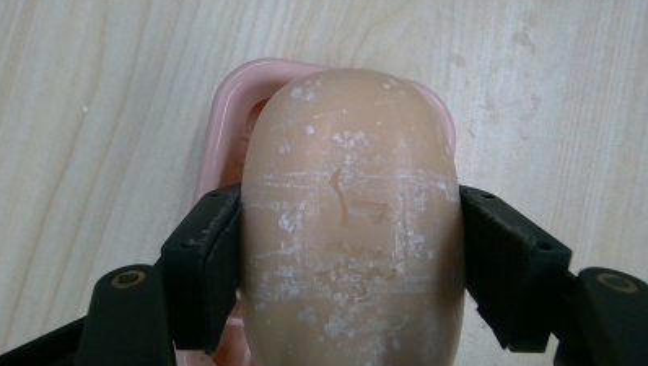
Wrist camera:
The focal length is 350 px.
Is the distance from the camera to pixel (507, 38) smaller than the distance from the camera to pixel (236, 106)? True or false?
false

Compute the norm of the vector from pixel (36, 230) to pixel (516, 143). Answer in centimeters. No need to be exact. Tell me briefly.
About 21cm apart.

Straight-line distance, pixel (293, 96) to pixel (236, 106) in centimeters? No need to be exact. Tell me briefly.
Estimated: 5cm.

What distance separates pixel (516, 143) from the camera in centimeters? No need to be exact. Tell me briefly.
Around 16cm.

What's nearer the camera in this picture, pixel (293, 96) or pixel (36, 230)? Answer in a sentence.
That would be pixel (293, 96).

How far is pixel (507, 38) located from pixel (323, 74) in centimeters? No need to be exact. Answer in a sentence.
The distance is about 12cm.

